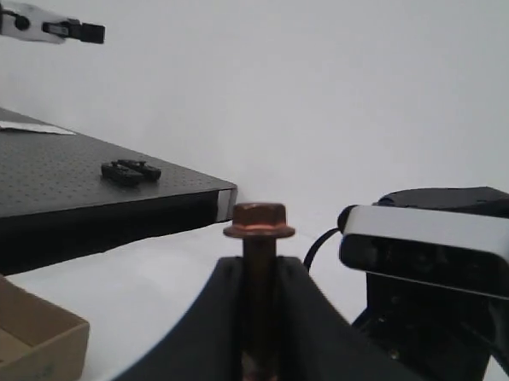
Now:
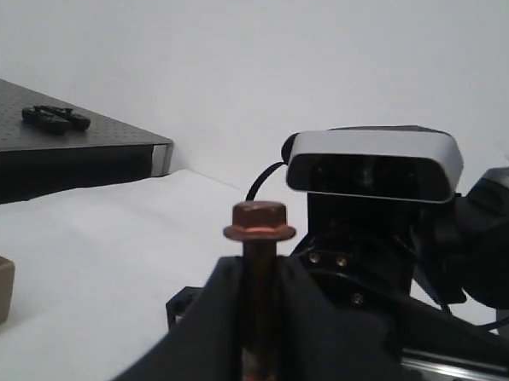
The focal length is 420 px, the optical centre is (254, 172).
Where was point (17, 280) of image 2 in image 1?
[92, 335]
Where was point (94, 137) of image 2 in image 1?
[164, 187]
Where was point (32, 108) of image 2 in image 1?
[110, 163]
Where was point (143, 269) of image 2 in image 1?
hidden
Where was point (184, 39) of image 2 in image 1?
[245, 89]
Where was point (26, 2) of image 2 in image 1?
[105, 65]
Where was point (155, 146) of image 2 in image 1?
[219, 191]
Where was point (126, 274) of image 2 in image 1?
hidden
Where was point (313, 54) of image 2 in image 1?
[372, 96]
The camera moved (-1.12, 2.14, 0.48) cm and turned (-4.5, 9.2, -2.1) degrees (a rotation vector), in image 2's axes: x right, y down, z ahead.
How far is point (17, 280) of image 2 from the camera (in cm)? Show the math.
Match in image 1: (92, 335)
Lens distortion: small
With the camera's turn undone = (92, 335) rotated by (4.5, -9.2, 2.1) degrees = (9, 302)
Shift in y = 302 − 280 = 22 px
Pixels from centre = 302 − 172 = 130 px
Depth = (focal length × move down − pixels from centre × move ahead) / shift = (420 × 2.14 − 130 × 0.48) / 22 = (898.8 − 62.4) / 22 = 836.4 / 22 = 38.0 cm
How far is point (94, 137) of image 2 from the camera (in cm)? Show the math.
Match in image 1: (164, 187)
Lens distortion: small
With the camera's turn undone = (164, 187) rotated by (4.5, -9.2, 2.1) degrees = (90, 149)
Shift in y = 149 − 137 = 12 px
Pixels from centre = 149 − 172 = -23 px
Depth = (focal length × move down − pixels from centre × move ahead) / shift = (420 × 2.14 − (-23) × 0.48) / 12 = (898.8 − (-11.04)) / 12 = 909.84 / 12 = 75.8 cm
